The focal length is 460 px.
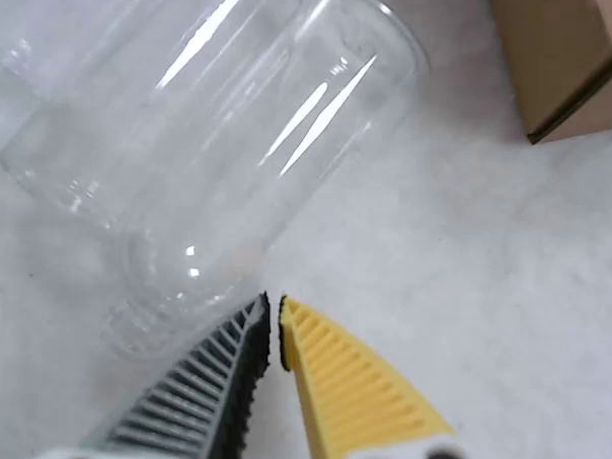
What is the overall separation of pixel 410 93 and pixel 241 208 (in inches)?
3.00

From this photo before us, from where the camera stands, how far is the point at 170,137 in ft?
0.575

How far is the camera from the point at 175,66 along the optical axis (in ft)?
0.590

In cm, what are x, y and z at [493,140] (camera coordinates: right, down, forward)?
(6.8, -3.2, 16.6)

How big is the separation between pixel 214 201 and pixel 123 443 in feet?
0.327

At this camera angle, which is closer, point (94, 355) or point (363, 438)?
point (363, 438)

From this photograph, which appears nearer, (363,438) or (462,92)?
(363,438)

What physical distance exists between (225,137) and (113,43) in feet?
0.205

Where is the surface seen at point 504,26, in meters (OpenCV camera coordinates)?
(0.072, -0.074, 0.168)

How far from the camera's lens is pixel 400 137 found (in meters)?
0.169

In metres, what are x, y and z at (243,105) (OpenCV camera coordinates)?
(-0.024, -0.047, 0.175)

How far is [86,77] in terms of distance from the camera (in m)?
0.182

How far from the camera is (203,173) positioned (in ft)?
0.561

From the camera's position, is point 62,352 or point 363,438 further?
point 62,352

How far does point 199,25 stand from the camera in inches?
7.17

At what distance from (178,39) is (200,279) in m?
0.096

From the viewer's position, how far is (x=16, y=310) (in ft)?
0.557

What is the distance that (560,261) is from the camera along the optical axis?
0.157m

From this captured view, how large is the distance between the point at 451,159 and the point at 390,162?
2.2cm

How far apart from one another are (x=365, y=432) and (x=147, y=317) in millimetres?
97

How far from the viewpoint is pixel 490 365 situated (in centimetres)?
15.3
